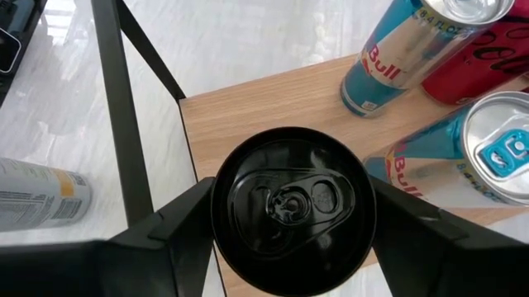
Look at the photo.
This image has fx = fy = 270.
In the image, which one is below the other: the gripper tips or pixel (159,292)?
Pixel (159,292)

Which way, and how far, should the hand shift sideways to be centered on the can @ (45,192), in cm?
18.1 cm left

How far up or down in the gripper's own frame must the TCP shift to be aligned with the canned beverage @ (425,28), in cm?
6.6 cm up

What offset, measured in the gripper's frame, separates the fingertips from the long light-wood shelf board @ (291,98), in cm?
1.7 cm right, 0.9 cm up, 16.5 cm forward

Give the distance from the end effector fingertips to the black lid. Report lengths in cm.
1.9 cm

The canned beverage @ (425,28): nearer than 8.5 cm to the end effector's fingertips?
No

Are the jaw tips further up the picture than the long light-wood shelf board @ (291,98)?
No

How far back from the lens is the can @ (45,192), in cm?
21.0 cm

